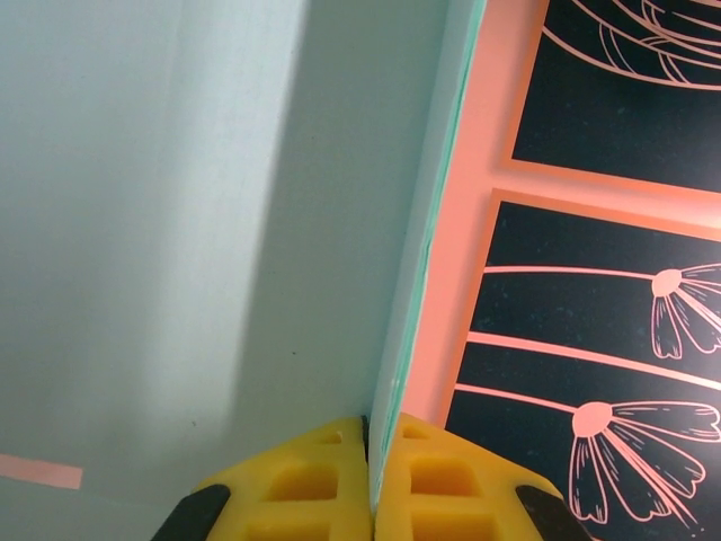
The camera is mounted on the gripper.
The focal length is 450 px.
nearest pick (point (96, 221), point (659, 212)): point (96, 221)
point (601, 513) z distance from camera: 43.8 centimetres
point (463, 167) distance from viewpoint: 46.2 centimetres
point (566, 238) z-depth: 43.9 centimetres
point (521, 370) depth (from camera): 45.3 centimetres
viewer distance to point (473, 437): 46.8 centimetres
